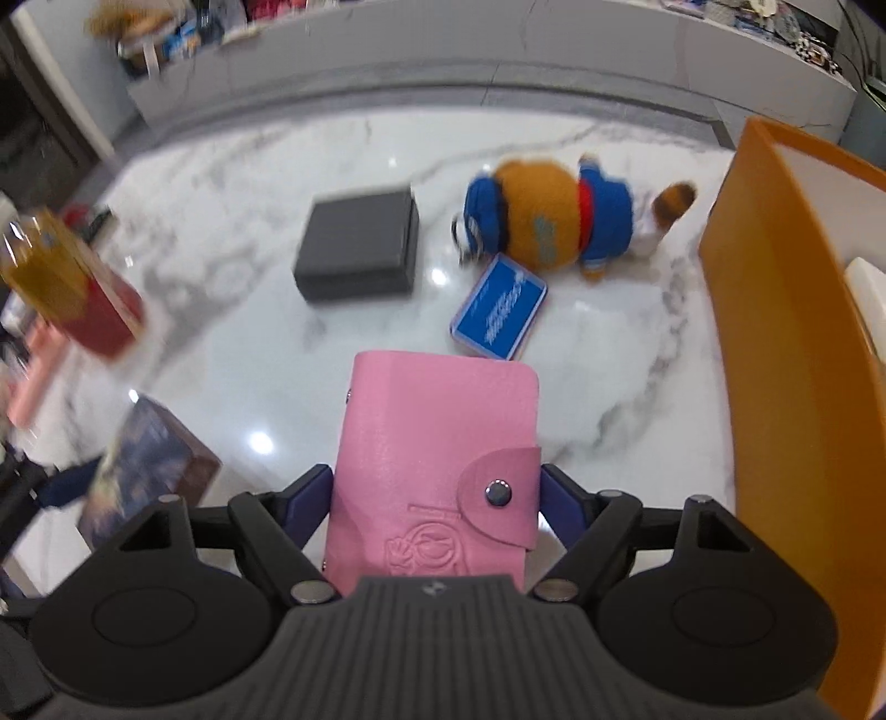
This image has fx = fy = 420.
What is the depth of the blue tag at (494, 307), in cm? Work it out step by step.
Physical size ~ 3.8 cm
Opposite edges: (471, 293), (529, 328)
Size in the image = sqrt((529 - 471)**2 + (328 - 293)**2) = 68 px
Distance = focal length * physical size / size in the image = 420 * 3.8 / 68 = 23.5 cm
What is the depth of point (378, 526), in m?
0.116
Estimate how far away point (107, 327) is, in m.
0.258
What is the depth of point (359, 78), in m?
1.254
